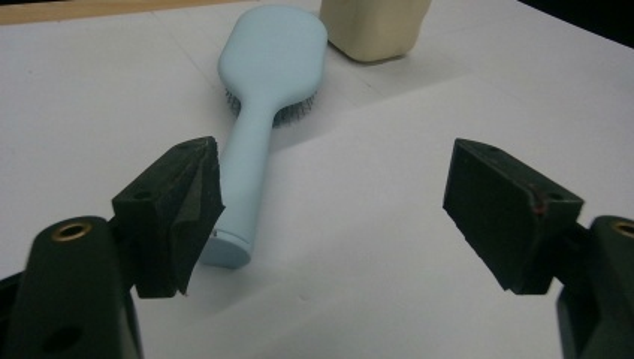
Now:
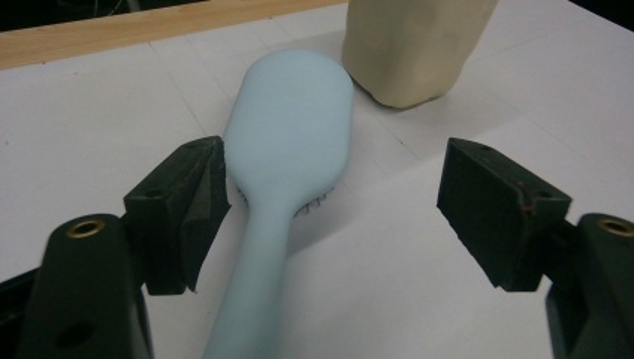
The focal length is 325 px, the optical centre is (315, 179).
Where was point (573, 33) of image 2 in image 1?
[518, 22]
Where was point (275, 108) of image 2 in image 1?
[263, 39]
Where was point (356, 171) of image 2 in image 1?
[330, 101]
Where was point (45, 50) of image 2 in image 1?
[56, 18]
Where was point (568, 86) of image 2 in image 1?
[512, 55]
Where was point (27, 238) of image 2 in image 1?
[52, 133]
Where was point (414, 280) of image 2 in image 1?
[377, 170]
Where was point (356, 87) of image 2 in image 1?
[331, 47]
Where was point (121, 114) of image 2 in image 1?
[129, 58]
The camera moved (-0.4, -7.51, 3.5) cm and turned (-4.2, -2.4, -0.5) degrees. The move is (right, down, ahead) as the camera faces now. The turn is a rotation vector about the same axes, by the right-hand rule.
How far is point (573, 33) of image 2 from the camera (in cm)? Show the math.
Same point in image 1: (518, 22)
Lens distortion: small
With the camera's turn undone = (518, 22) rotated by (4.2, 2.4, 0.5) degrees = (548, -12)
Parallax in y = -12 − 33 = -45 px
Pixels from centre = -12 − 179 = -191 px
Depth = (focal length × move down − pixels from centre × move ahead) / parallax = (325 × (-7.51) − (-191) × 3.5) / (-45) = (-2440.75 − (-668.5)) / (-45) = -1772.25 / (-45) = 39.4 cm
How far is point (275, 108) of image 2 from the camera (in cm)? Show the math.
Same point in image 1: (263, 39)
Lens distortion: small
With the camera's turn undone = (263, 39) rotated by (4.2, 2.4, 0.5) degrees = (277, 10)
Parallax in y = 10 − 108 = -98 px
Pixels from centre = 10 − 179 = -169 px
Depth = (focal length × move down − pixels from centre × move ahead) / parallax = (325 × (-7.51) − (-169) × 3.5) / (-98) = (-2440.75 − (-591.5)) / (-98) = -1849.25 / (-98) = 18.9 cm
